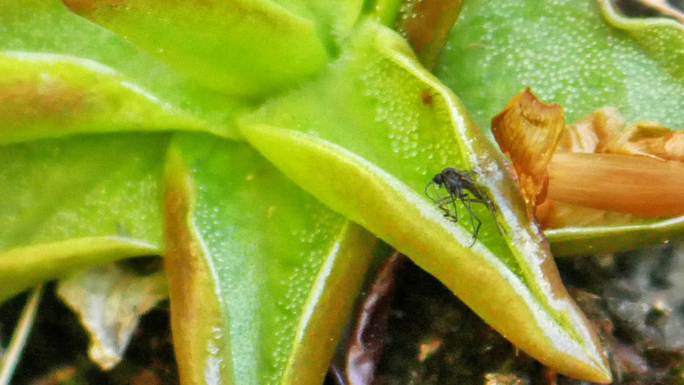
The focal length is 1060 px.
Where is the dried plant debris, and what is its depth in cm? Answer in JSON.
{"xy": [633, 163], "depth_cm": 4.9}
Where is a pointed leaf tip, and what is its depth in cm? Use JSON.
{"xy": [199, 25], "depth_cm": 4.6}
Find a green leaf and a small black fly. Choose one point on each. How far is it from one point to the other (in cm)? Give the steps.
Green leaf: pixel (389, 180), depth ≈ 4.4 cm
Small black fly: pixel (462, 194), depth ≈ 4.4 cm
Gap across the image ≈ 0.3 cm
Depth gap = 4.4 − 4.4 = 0.0 cm
Straight-line distance = √(gap across the image² + depth gap²) = √(0.3² + 0.0²) = 0.3 cm
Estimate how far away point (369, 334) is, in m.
0.053
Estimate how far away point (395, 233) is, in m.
0.045
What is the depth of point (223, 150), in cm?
5.1
